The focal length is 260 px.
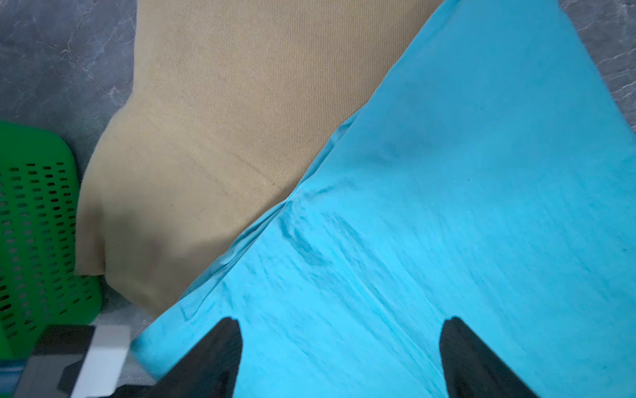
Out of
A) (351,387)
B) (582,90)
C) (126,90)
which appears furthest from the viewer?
(126,90)

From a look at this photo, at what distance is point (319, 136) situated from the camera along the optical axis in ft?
0.66

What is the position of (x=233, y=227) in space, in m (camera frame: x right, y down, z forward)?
(-0.072, 0.022, 0.234)

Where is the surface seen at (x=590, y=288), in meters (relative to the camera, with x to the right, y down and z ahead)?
(0.172, 0.052, 0.157)

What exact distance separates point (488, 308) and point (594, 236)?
0.08 m

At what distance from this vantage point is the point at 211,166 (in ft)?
0.77

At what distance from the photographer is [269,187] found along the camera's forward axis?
0.22 meters

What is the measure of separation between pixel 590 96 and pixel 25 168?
0.44 metres

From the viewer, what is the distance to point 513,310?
17.1 centimetres

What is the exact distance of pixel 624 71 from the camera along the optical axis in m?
0.15

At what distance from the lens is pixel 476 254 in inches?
6.73

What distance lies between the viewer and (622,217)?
0.487 ft

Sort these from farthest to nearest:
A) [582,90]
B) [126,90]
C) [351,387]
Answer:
[126,90], [351,387], [582,90]

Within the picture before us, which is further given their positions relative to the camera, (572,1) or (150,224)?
(150,224)

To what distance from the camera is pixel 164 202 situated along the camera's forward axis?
0.26m

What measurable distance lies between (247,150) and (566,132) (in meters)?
0.22

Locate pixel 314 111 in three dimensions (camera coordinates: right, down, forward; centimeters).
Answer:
(-0.2, -6.3, 20.1)

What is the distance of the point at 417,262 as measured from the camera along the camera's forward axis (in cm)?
18.1

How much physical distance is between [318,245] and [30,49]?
365 mm

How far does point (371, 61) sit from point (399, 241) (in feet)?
0.40

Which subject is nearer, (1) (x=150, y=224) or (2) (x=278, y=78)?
(2) (x=278, y=78)

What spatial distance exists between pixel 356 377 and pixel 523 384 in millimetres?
170

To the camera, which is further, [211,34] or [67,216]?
[67,216]
